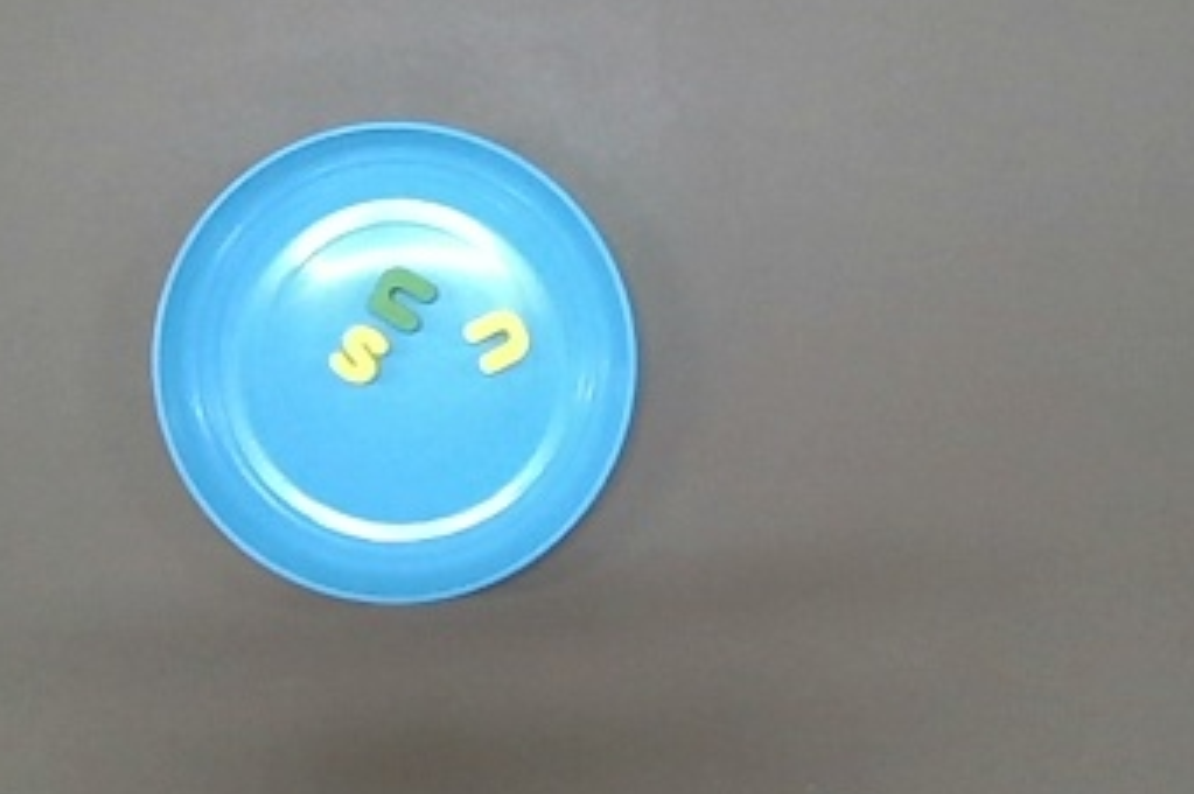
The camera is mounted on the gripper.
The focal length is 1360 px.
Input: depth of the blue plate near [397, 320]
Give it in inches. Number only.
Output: 22.4
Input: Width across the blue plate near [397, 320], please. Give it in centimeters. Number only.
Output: 19.6
